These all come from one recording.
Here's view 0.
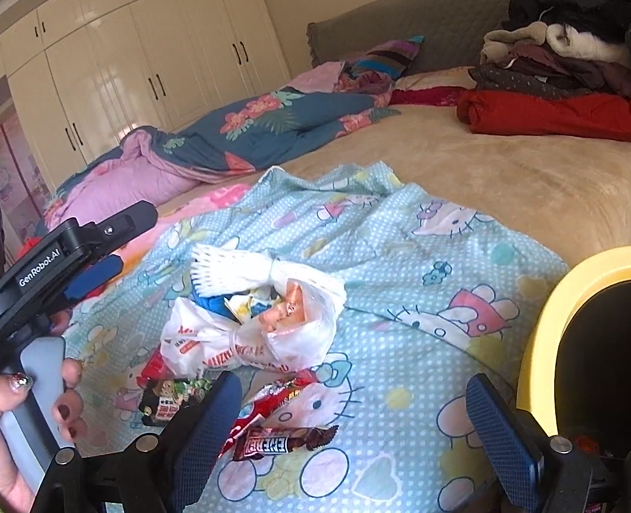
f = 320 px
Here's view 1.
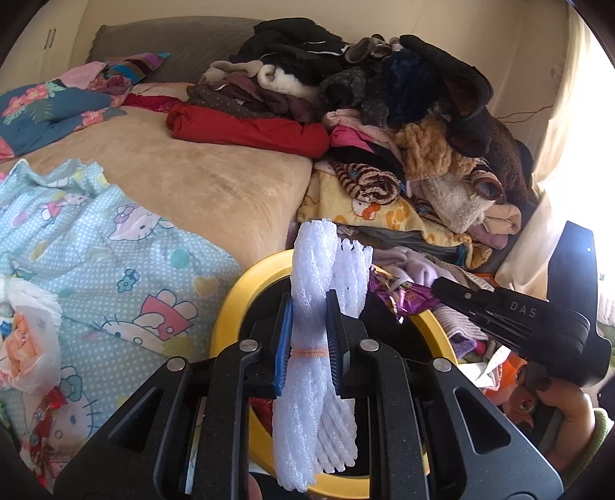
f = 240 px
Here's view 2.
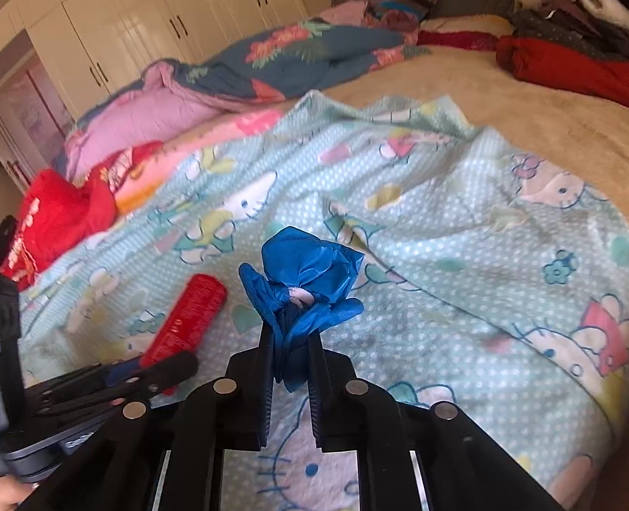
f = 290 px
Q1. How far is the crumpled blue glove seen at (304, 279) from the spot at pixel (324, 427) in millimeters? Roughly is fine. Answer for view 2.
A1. Approximately 71 mm

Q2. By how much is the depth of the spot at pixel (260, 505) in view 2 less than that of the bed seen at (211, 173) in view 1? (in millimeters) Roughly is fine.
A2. 335 mm

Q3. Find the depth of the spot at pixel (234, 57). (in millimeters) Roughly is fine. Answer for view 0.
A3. Approximately 2455 mm

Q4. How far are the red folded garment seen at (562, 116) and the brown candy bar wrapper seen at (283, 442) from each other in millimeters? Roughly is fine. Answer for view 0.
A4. Approximately 737 mm

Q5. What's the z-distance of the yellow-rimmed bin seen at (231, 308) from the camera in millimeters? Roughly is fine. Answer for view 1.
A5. Approximately 172 mm

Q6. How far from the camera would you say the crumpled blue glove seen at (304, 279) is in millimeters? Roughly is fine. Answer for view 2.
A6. Approximately 129 mm

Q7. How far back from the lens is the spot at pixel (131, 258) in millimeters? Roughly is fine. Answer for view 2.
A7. Approximately 319 mm

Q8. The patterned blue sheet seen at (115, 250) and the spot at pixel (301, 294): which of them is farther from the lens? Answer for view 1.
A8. The patterned blue sheet seen at (115, 250)

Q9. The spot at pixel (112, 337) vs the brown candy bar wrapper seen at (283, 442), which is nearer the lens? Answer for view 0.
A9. The brown candy bar wrapper seen at (283, 442)

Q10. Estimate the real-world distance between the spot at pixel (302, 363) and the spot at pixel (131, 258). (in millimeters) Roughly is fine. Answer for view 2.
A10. Approximately 310 mm

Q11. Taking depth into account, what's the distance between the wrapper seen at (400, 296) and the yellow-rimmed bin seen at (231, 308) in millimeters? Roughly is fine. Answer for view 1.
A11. Approximately 152 mm

